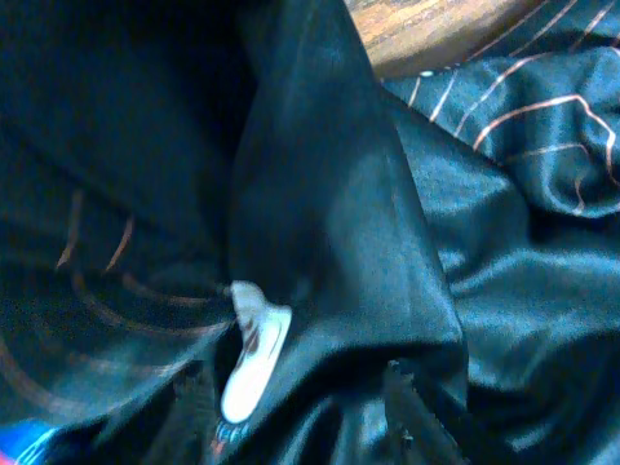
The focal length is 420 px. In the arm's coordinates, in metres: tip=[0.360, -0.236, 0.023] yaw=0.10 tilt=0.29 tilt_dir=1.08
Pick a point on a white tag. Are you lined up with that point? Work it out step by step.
White tag: at (249, 368)
Going straight down, the gripper lands at: (288, 354)
Offset right in the image ≈ -0.009 m
Offset up in the image ≈ -0.001 m
Image right, in the arm's axes = (cos(yaw), sin(yaw)) = (cos(0.10), sin(0.10)) = (0.995, 0.100)
Image up, in the arm's axes = (-sin(yaw), cos(yaw)) = (-0.100, 0.995)
Move = offset right × image right + offset up × image up = -0.009 × (0.995, 0.100) + (-0.001) × (-0.100, 0.995) = (-0.009, -0.002) m
Goal = tip + move = (0.360, -0.236) + (-0.009, -0.002) = (0.351, -0.238) m
Length of the move = √((-0.009)² + (-0.002)²) = 0.009 m
Lined up (within 0.02 m)? 0.009 < 0.02, so yes
